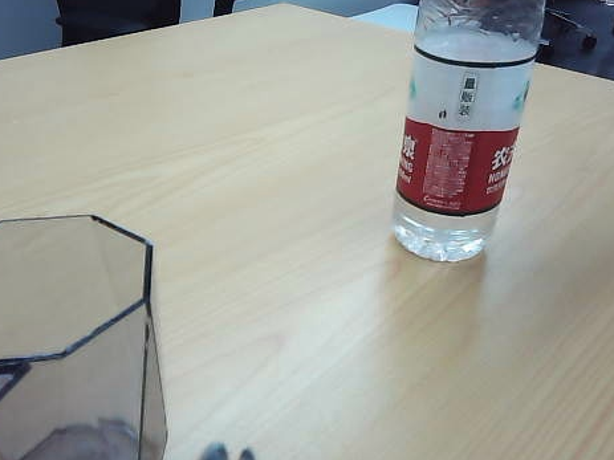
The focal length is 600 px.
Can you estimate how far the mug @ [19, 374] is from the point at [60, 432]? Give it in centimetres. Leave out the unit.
3.1
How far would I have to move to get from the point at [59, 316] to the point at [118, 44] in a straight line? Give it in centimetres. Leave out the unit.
62.2
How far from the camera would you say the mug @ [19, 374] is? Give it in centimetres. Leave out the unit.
15.8
